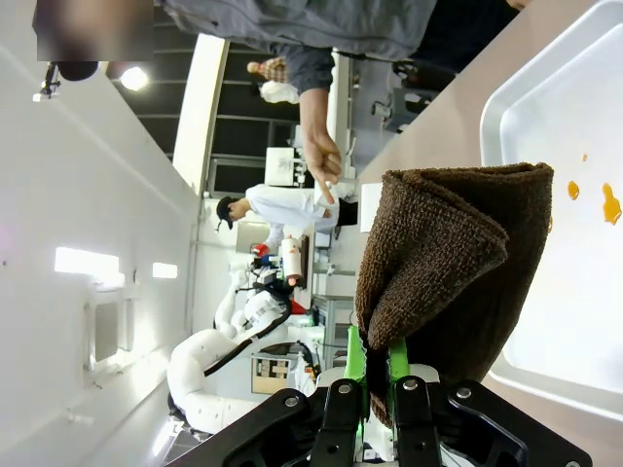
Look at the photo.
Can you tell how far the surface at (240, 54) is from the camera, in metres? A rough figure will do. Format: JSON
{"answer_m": 5.4}
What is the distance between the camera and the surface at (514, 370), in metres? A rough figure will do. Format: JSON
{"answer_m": 0.3}
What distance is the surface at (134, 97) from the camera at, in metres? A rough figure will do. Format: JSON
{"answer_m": 4.9}
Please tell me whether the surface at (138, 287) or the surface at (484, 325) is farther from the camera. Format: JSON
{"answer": "surface at (138, 287)"}
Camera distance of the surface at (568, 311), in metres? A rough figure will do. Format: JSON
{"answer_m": 0.3}
